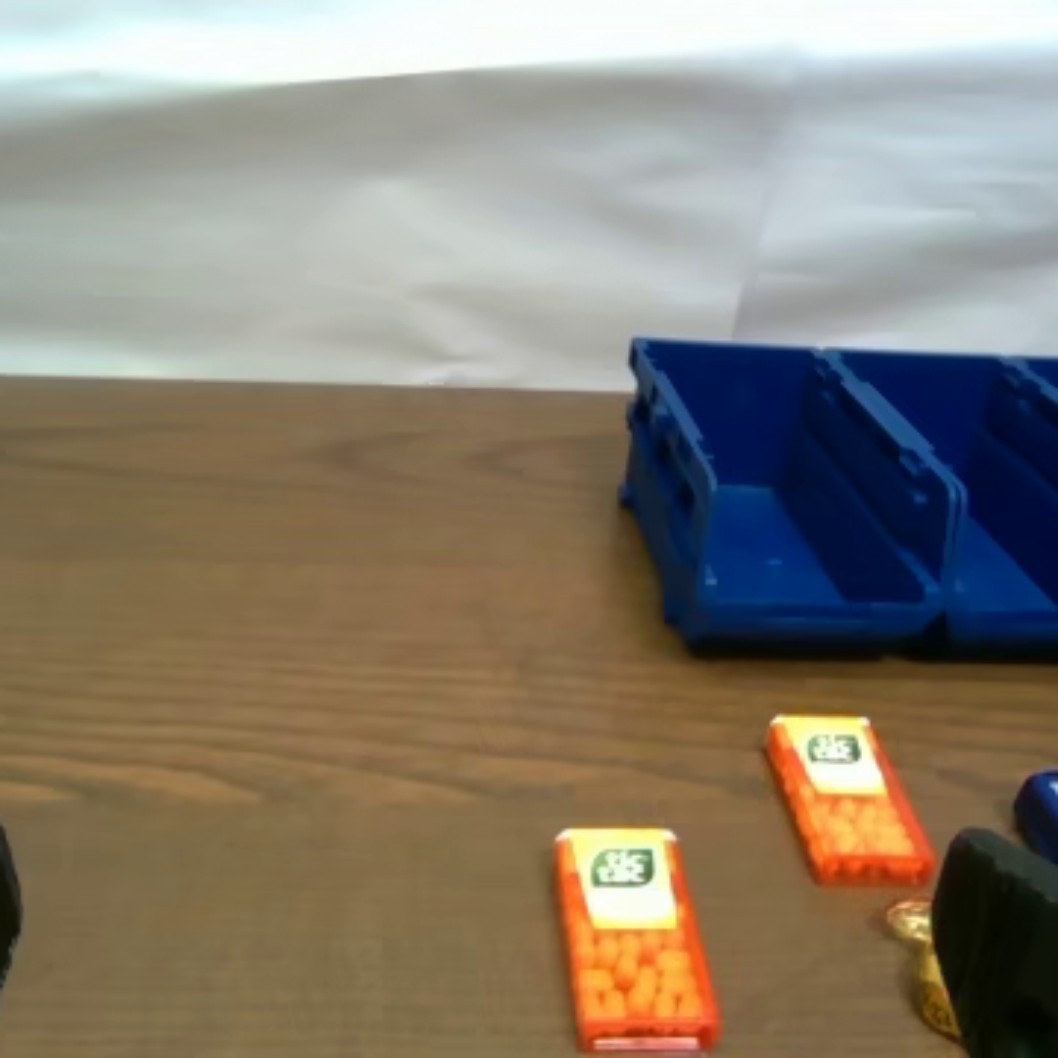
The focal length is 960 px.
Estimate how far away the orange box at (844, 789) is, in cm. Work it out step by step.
Actual size: about 6.2 cm
Edges: (818, 719), (881, 884)
Size in pixels = sqrt((881 - 818)^2 + (884 - 719)^2) = 177 px
Distance = focal length * actual size / size in pixels = 960 * 6.2 / 177 = 33.6 cm
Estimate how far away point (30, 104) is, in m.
0.532
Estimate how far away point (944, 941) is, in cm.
9.1
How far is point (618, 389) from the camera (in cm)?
63.3
